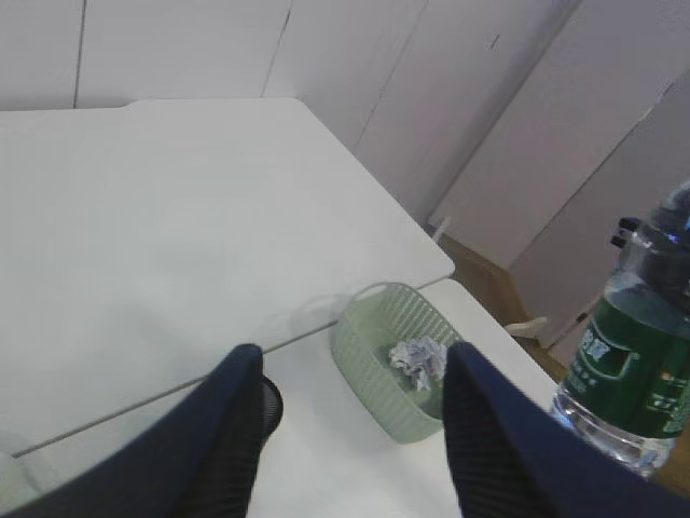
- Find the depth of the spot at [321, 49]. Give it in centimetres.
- Around 123.0 cm.
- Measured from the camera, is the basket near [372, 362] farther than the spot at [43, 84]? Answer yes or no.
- no
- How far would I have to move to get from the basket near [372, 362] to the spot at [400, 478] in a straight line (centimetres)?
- I get 14.7 cm.
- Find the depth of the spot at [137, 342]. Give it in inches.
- 26.3 in or so.
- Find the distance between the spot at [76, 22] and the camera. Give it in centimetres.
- Looks like 86.0 cm.
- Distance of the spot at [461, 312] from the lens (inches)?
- Depth: 37.9 in.
